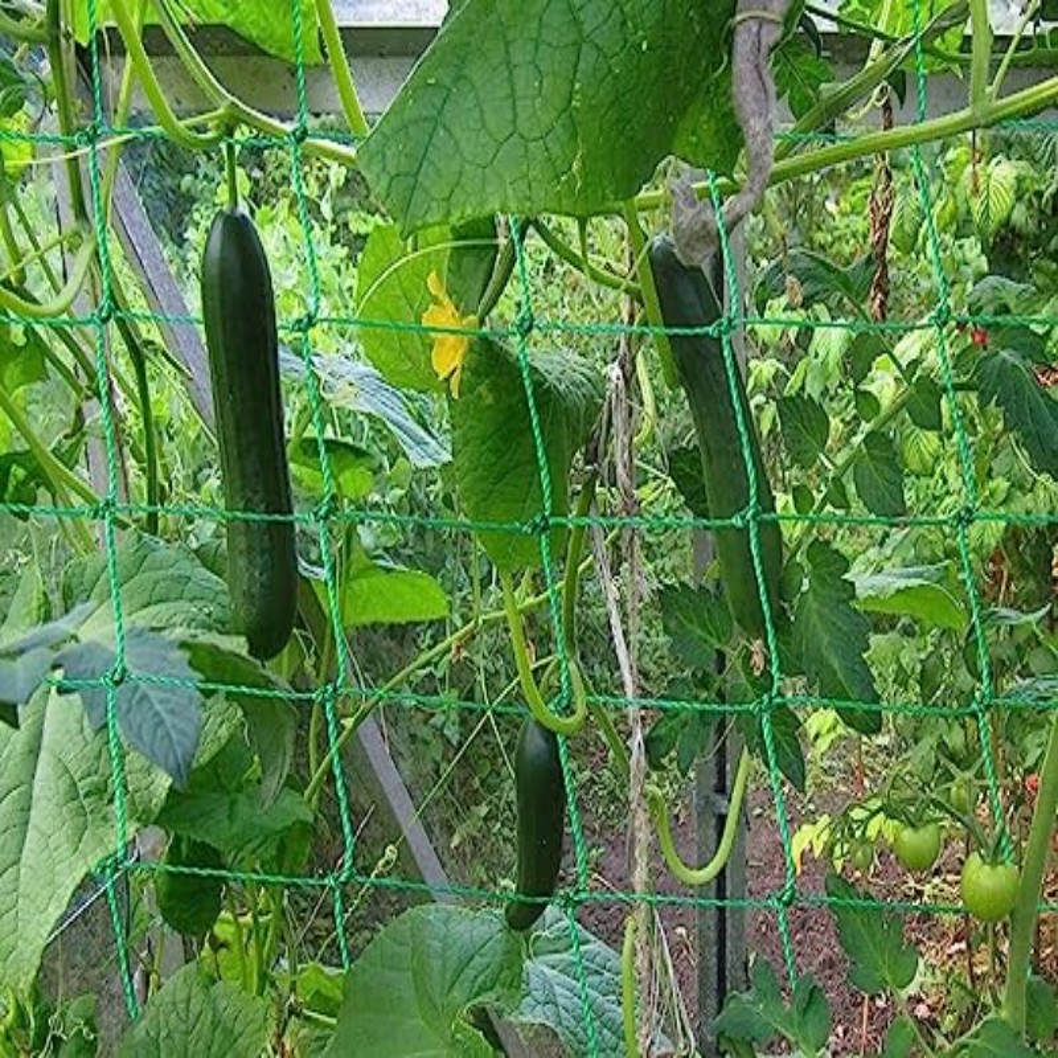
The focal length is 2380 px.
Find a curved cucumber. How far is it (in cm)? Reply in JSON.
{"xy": [249, 431], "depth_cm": 140.8}
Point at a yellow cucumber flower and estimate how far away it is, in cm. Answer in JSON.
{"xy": [447, 341], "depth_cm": 144.2}
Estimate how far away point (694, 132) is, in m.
1.34
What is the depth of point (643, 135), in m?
1.27
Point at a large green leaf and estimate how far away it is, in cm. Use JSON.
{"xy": [515, 447], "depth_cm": 149.6}
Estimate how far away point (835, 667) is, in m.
1.41
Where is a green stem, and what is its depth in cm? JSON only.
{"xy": [410, 672], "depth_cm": 170.8}
